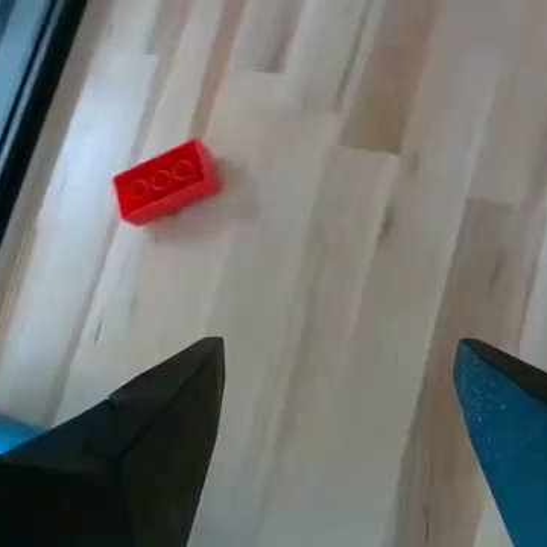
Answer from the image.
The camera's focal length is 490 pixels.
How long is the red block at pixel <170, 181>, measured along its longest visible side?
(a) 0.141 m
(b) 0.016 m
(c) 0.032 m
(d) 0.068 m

d

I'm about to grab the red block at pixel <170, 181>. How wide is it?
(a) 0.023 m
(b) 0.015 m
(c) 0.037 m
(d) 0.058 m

c

